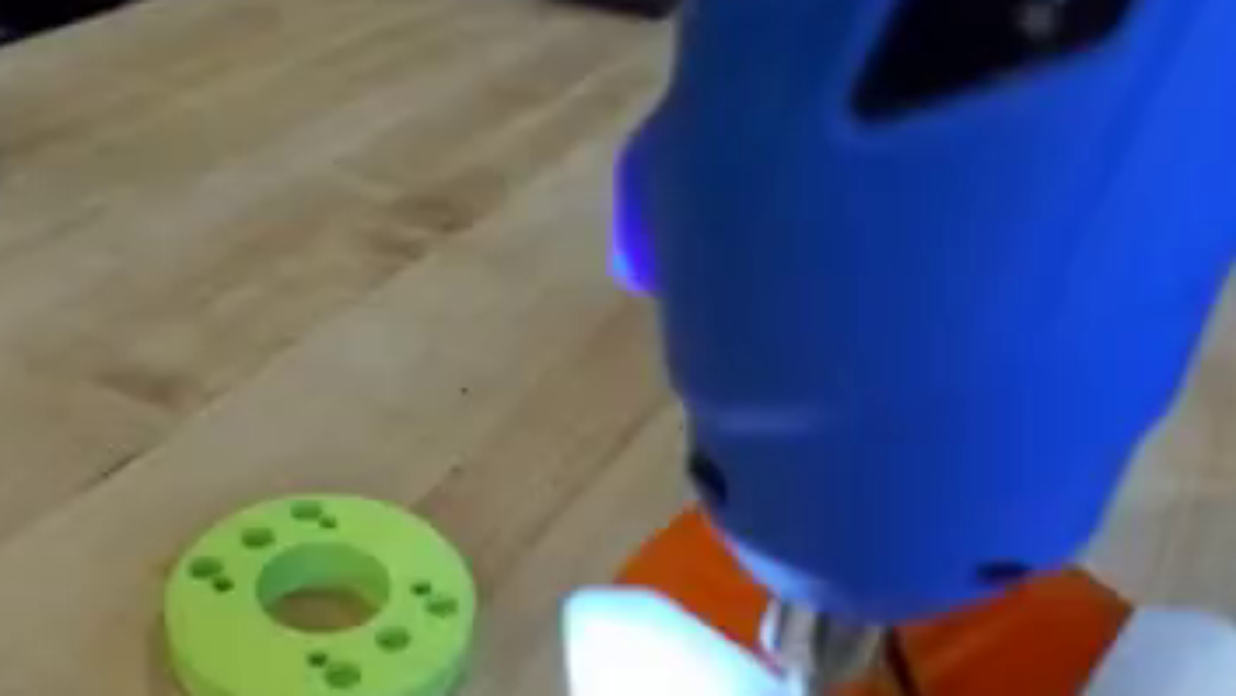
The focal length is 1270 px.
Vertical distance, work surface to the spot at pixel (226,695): 0.015 m.
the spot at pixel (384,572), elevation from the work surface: 0.017 m.
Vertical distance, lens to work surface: 0.282 m.
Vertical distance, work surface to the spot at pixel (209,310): 0.000 m.
